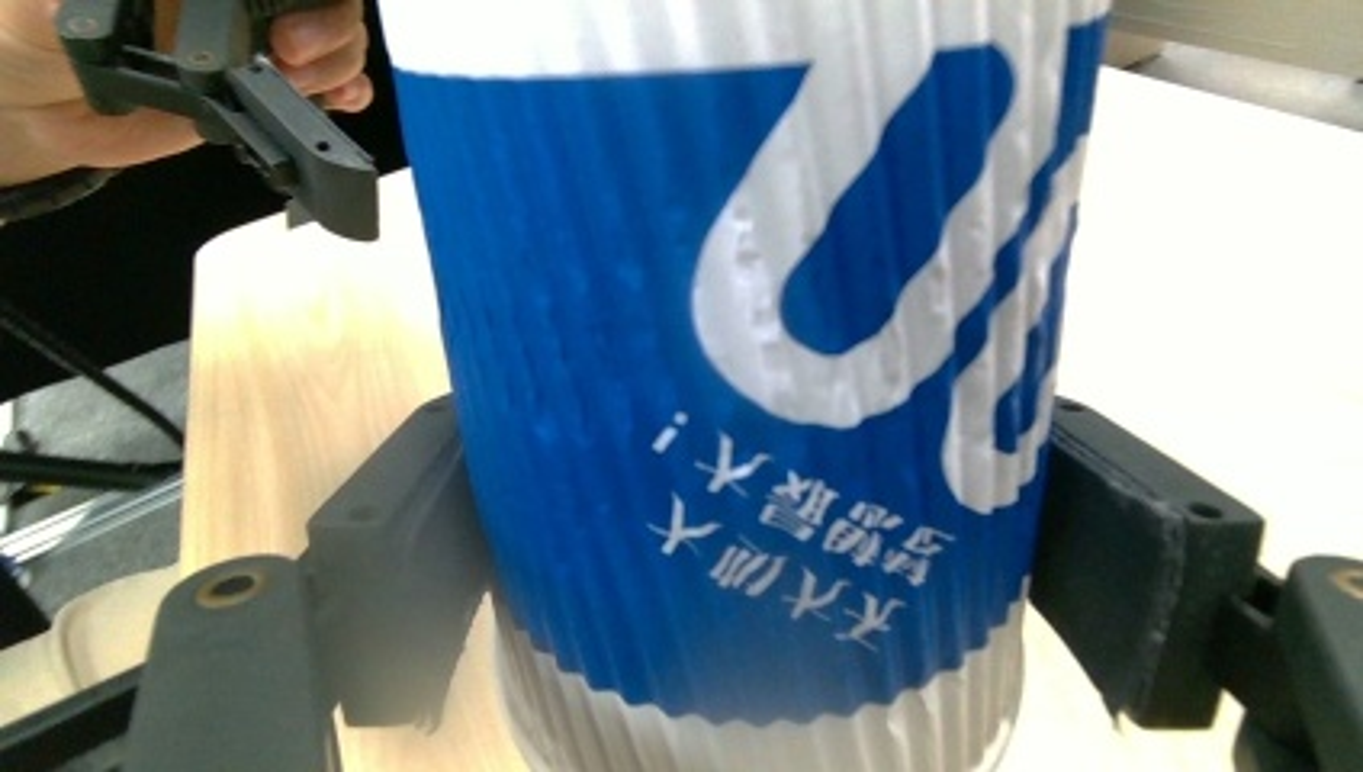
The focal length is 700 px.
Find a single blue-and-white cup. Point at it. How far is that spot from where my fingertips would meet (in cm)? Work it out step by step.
Where the fingertips would meet: at (734, 437), depth ≈ 11.2 cm
Single blue-and-white cup: at (740, 368), depth ≈ 5.2 cm
Ahead = object depth - fingertip depth = 5.2 - 11.2 = -6.0 cm
Right of the fingertips ≈ -0.4 cm
Down from the fingertips ≈ -1.0 cm
Distance = √(ahead² + right² + down²) = √((-6.0)² + (-0.4)² + (-1.0)²) = 6.1 cm
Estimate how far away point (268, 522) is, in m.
0.279
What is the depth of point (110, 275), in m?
1.314
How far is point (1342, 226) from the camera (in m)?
0.316
